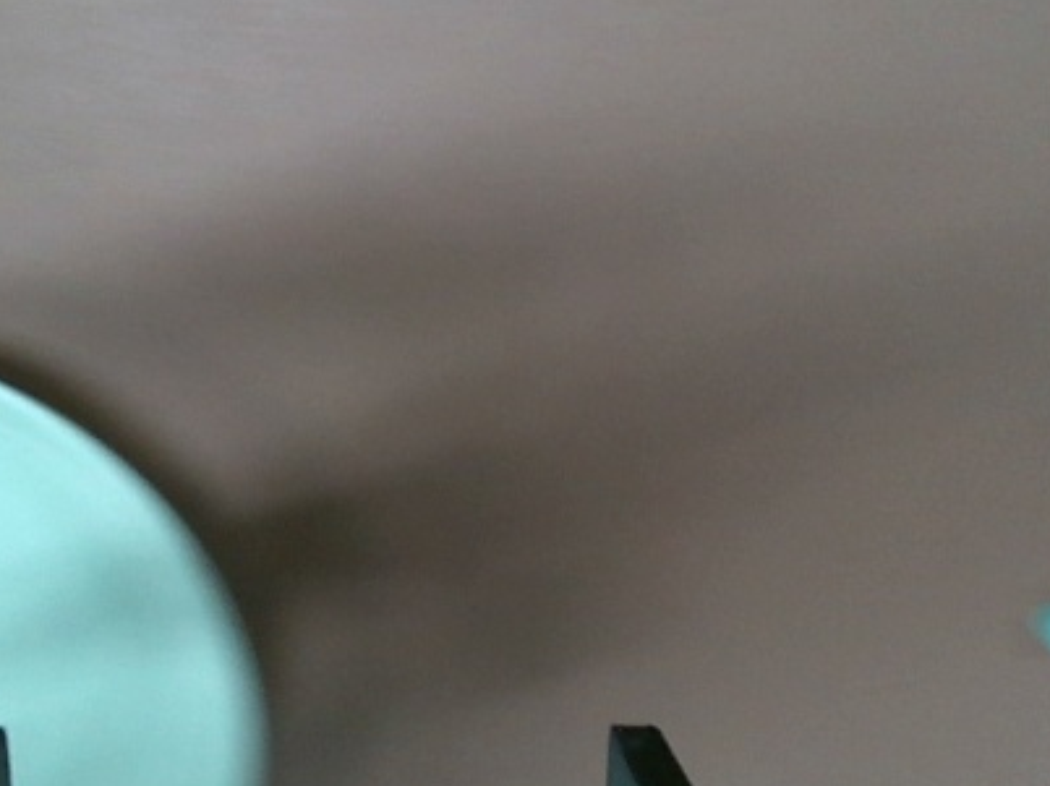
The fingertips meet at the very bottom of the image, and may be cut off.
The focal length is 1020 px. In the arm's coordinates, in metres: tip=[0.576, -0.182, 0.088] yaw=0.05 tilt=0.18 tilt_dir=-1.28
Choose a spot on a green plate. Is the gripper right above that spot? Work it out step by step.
Green plate: pixel (58, 614)
Going straight down, the gripper lands at: (318, 515)
Gap right in the picture ~ -0.065 m
Gap up in the picture ~ -0.021 m
Picture right, in the arm's axes = (cos(yaw), sin(yaw)) = (cos(0.05), sin(0.05)) = (0.999, 0.050)
Picture up, in the arm's axes = (-sin(yaw), cos(yaw)) = (-0.050, 0.999)
Move = gap right * picture right + gap up * picture up = -0.065 * (0.999, 0.050) + (-0.021) * (-0.050, 0.999) = (-0.064, -0.024) m
Goal = tip + move = (0.576, -0.182) + (-0.064, -0.024) = (0.512, -0.206) m
Distance to move = sqrt((-0.064)**2 + (-0.024)**2) = 0.068 m
Lined up (within 0.02 m)? 0.068 >= 0.02, so no
